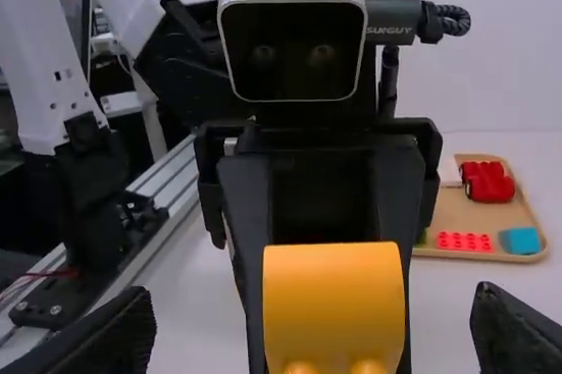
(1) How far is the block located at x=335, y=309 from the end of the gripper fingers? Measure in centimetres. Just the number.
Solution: 1.1
